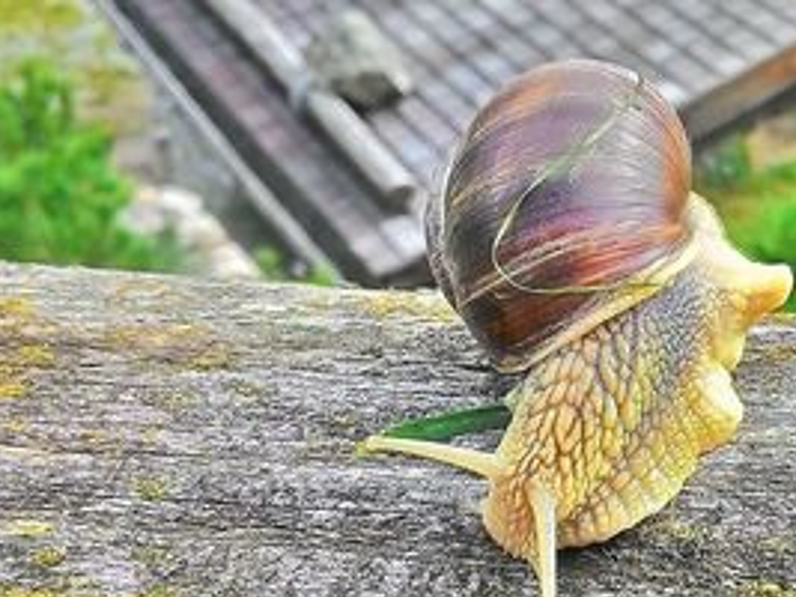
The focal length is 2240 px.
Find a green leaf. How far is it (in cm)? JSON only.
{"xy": [451, 425], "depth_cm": 30.1}
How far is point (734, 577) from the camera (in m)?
0.275
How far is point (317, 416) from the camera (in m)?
0.307
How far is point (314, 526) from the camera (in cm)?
28.6
